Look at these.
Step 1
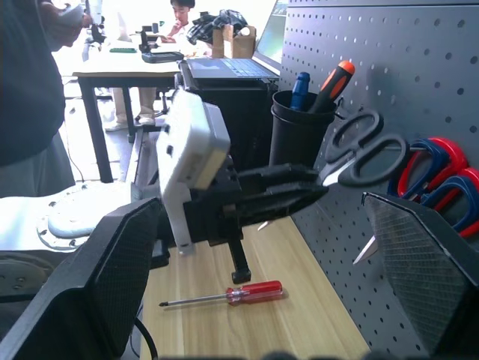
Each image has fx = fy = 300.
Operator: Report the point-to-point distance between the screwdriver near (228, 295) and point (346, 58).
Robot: Roughly 0.379 m in a straight line.
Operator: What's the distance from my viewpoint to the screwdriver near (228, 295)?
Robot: Roughly 0.441 m from the viewpoint.
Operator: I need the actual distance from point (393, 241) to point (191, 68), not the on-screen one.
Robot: Close to 0.901 m.
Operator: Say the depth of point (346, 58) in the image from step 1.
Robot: 0.404 m, roughly.
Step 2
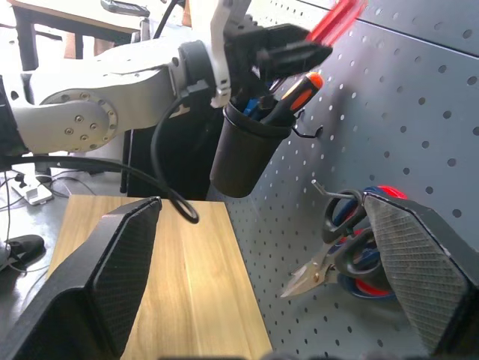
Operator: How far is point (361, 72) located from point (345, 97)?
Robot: It's about 0.030 m.
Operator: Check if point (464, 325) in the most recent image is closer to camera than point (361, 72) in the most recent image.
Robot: Yes
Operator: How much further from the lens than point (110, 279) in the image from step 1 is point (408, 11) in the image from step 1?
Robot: About 0.228 m.
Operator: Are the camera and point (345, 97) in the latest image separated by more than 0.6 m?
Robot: No
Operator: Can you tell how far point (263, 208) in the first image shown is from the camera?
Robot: It's about 0.236 m away.
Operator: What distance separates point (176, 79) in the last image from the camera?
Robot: Estimated at 0.246 m.
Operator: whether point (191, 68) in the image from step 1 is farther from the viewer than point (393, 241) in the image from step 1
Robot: Yes
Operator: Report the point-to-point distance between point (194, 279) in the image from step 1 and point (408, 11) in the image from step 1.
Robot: 0.450 m
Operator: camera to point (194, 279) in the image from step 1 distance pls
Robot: Roughly 0.479 m from the viewpoint.
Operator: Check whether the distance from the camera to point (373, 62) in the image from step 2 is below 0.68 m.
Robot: Yes
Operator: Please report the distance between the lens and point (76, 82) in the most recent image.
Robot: 0.225 m.
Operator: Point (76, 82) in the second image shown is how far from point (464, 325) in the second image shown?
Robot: Estimated: 0.259 m.
